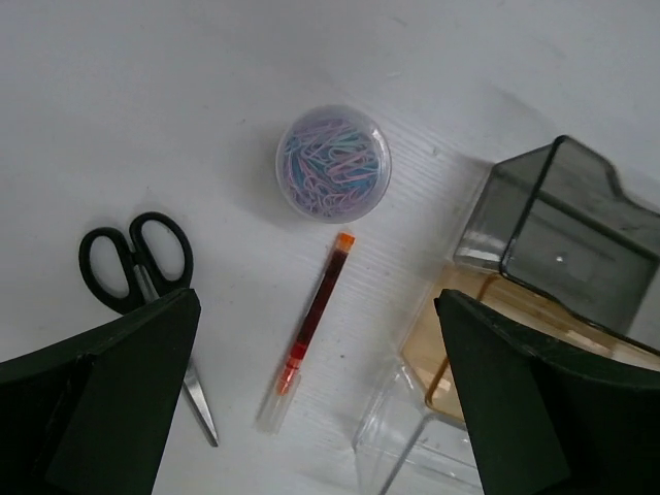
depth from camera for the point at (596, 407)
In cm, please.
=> It's 6.1 cm away.
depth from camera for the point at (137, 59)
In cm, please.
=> It's 23.1 cm away.
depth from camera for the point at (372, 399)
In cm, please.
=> It's 27.5 cm away.
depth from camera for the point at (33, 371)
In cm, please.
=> It's 7.4 cm away.
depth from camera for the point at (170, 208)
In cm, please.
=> It's 24.3 cm away.
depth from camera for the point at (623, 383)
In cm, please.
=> It's 6.1 cm away.
